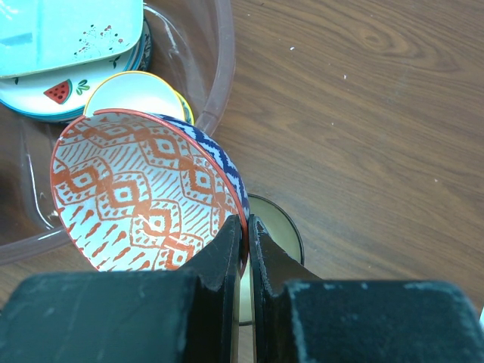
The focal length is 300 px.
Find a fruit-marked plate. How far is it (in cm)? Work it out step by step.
Position in the image: (45, 100)
Endpoints: (12, 110), (151, 50)
Apparent size = sqrt((151 - 12)^2 + (110 - 50)^2) = 151 px
Physical size ≈ 18.4 cm
Distance = focal length * physical size / apparent size = 300 * 18.4 / 151 = 36.6 cm
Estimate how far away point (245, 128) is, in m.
0.398
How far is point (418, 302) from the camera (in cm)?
3.2
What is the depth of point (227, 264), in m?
0.085
